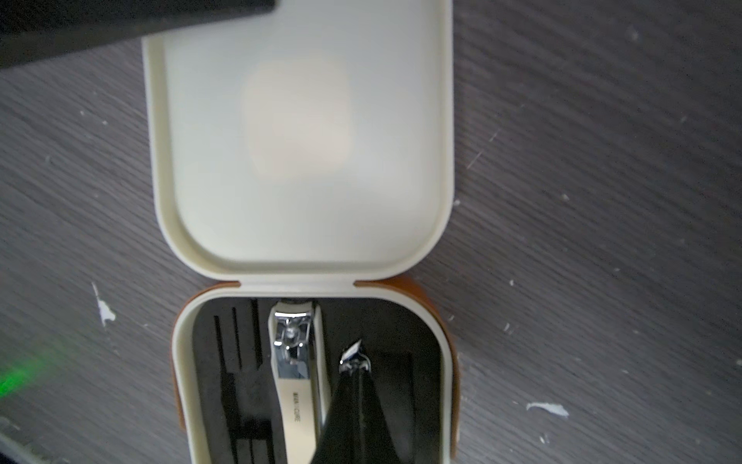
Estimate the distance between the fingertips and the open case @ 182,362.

Straight-line range from the fingertips to the open case @ 182,362: 3.1in.

